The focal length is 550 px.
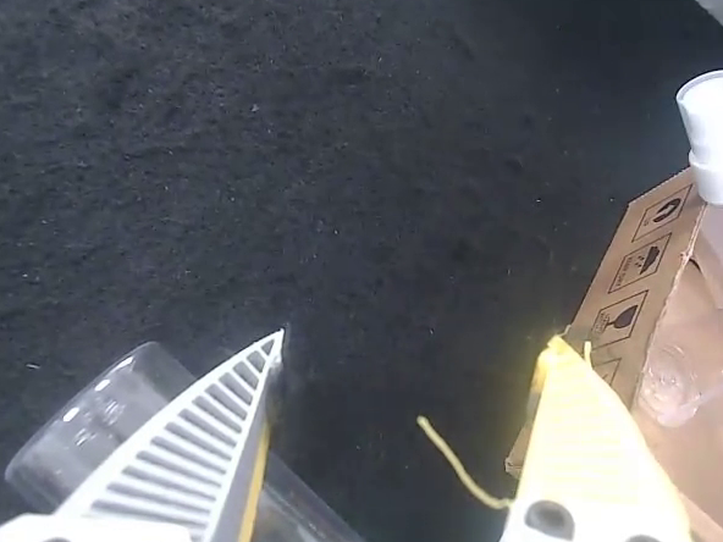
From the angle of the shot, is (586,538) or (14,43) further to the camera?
(14,43)

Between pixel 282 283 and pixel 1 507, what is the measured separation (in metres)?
0.094

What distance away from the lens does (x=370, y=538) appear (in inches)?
6.34

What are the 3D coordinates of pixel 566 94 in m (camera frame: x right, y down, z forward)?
(0.099, -0.086, 0.271)

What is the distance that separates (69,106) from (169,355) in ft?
0.292

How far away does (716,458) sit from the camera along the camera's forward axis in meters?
0.222

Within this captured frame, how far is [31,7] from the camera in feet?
0.609

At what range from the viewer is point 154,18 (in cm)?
20.2

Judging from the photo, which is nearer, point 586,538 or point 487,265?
point 586,538

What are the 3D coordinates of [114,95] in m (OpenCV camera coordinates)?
(-0.083, -0.059, 0.184)

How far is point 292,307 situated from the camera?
17.9 centimetres

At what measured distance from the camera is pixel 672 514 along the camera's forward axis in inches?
2.97

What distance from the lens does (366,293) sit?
0.191 m

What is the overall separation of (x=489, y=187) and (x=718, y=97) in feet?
0.273

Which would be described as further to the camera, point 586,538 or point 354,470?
point 354,470

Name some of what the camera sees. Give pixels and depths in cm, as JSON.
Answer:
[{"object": "topless bottle", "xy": [87, 427], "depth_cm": 11.9}, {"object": "box", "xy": [660, 288], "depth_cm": 18.6}]

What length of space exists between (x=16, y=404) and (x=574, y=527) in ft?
0.445

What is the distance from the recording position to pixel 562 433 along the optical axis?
94 millimetres
